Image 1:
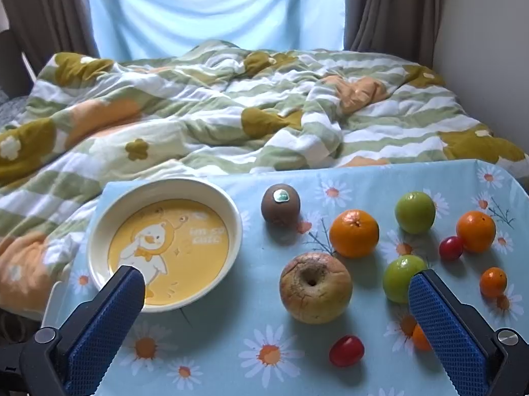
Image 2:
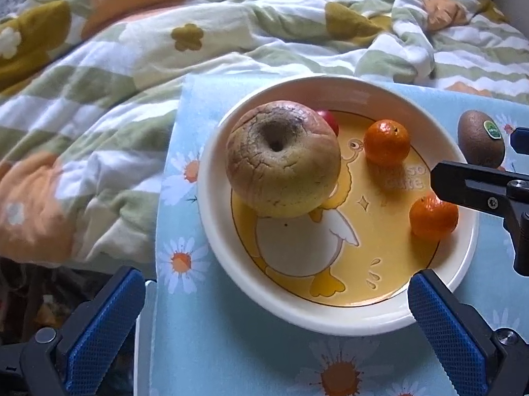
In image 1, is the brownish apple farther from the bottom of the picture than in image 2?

no

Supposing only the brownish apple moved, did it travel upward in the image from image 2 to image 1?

no

